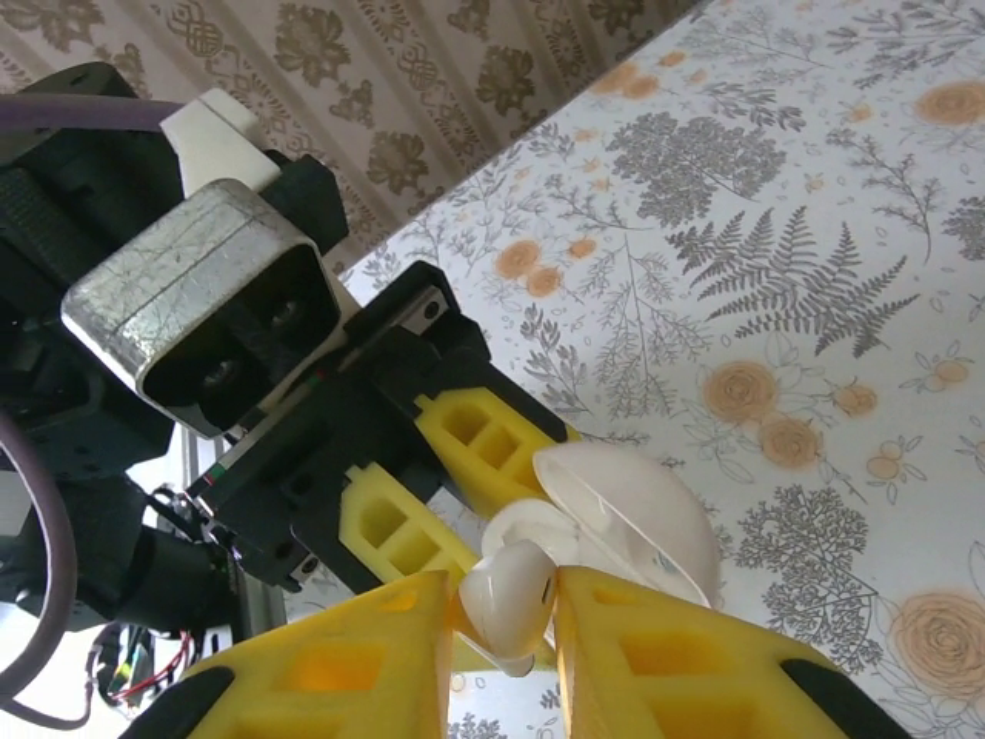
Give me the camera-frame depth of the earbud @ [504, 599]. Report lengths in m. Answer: 0.081 metres
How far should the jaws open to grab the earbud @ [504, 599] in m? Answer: 0.014 metres
